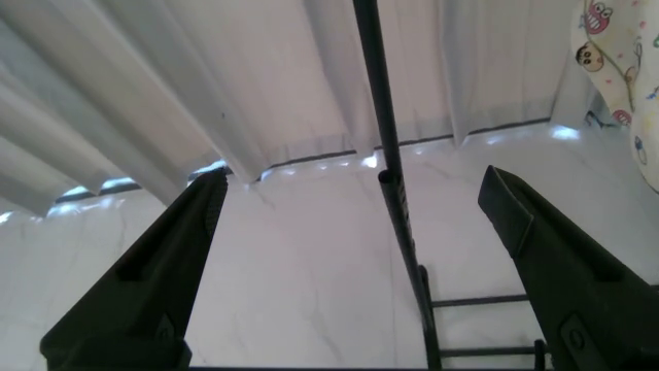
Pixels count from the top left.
Q: Would you say the point at x=496, y=140 or the point at x=134, y=71 is farther from the camera? Tell me briefly.
A: The point at x=496, y=140 is deeper.
Q: Is the point at x=321, y=293 farther from the camera than the point at x=36, y=117, or is it the other way around? Tell me briefly.
A: The point at x=36, y=117 is the farther one.
Q: what is distance of the point at x=553, y=190 to the camera
I need it in feet. Tell me briefly.
A: Looks like 3.8 feet.
Q: Camera-to-point at x=69, y=296 range (feet)? Tell me briefly.
A: About 4.8 feet.
Q: Tell me the distance between the camera and the point at x=487, y=146. I need it in feet. Tell me briefly.
A: Close to 4.4 feet.
